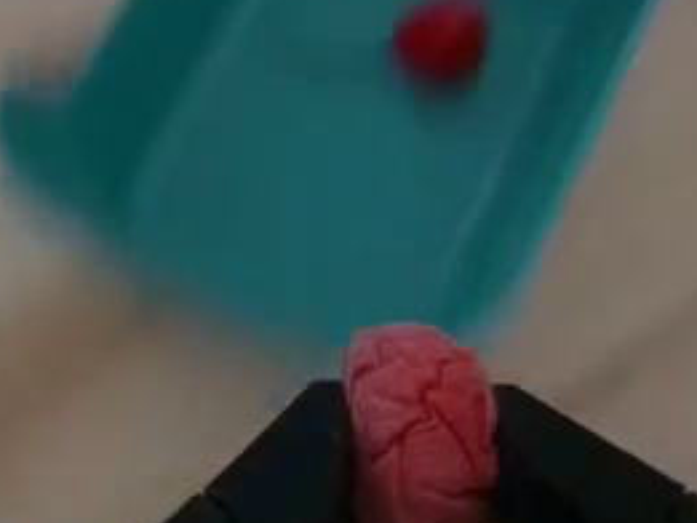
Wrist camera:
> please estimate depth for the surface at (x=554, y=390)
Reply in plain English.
Somewhere near 199mm.
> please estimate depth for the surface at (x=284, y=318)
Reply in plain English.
Somewhere near 201mm.
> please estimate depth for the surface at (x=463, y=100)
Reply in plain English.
Somewhere near 214mm.
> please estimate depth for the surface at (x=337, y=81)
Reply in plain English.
Somewhere near 217mm.
